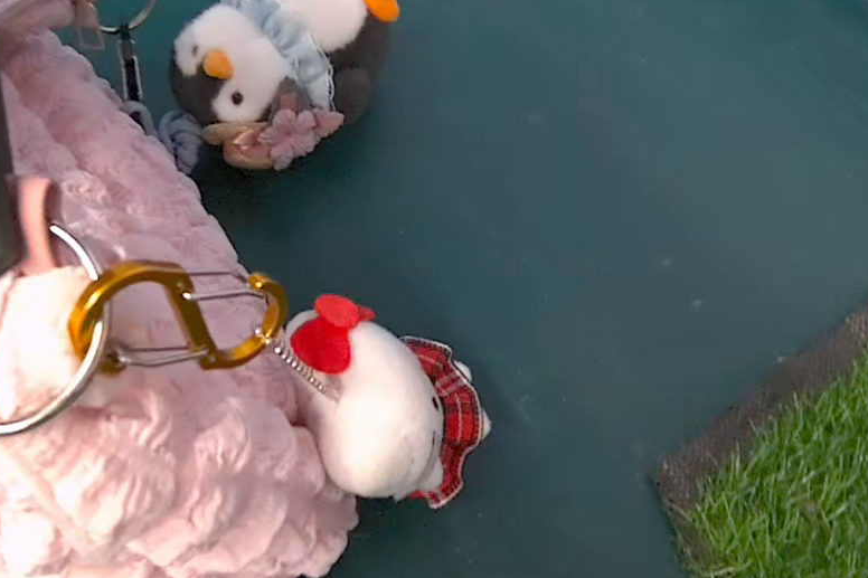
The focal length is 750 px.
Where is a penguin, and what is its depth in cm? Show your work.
Pixel: (230, 70)
Edge pixels: (183, 29), (391, 24)
Apparent size = √((391 - 183)² + (29 - 24)²) = 208 px
Real size ≈ 10.0 cm
Depth = focal length · real size / apparent size = 750 · 10.0 / 208 = 36.1 cm
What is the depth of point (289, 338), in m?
0.238
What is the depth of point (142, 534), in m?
0.190
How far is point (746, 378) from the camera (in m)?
0.336
